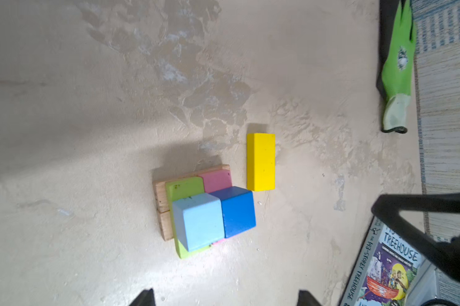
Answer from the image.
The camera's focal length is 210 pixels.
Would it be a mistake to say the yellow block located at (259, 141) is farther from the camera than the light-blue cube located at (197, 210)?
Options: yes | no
no
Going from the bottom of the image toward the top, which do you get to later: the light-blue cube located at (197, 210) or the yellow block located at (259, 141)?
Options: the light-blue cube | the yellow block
the yellow block
